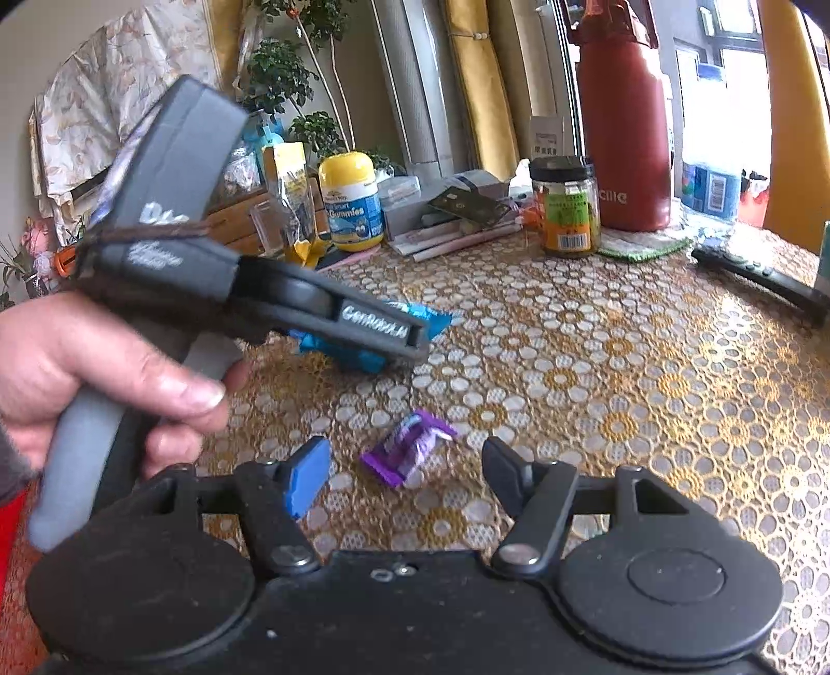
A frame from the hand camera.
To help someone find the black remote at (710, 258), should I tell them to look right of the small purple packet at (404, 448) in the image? yes
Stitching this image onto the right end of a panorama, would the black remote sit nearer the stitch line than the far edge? no
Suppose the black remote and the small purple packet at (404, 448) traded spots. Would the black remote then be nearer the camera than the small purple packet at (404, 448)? yes
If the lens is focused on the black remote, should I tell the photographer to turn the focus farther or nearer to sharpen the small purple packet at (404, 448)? nearer
